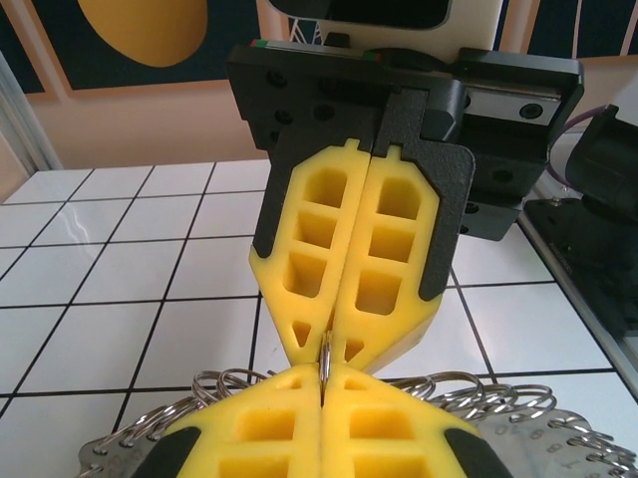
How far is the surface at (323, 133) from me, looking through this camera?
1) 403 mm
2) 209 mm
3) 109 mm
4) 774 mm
3
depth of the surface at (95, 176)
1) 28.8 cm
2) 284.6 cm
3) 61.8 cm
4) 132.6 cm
3
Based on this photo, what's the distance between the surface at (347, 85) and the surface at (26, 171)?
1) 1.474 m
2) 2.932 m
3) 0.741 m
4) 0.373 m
3
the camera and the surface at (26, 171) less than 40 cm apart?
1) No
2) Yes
1
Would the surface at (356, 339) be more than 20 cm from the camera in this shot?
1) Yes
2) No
2
